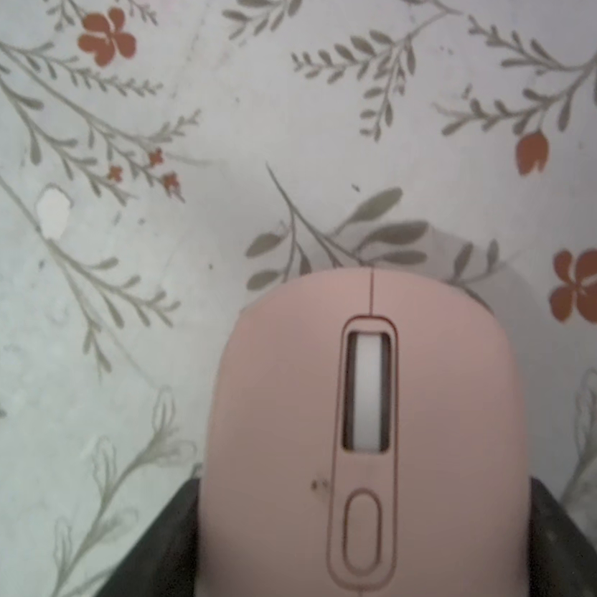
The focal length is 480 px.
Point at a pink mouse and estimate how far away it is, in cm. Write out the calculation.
Location: (365, 454)
Endpoints: (204, 471), (527, 471)
Size in the image = 527 - 204 = 323 px
True size ≈ 5.9 cm
Depth = focal length × true size / size in the image = 480 × 5.9 / 323 = 8.8 cm
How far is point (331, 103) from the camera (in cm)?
11.9
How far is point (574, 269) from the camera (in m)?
0.11
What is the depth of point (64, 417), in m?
0.11
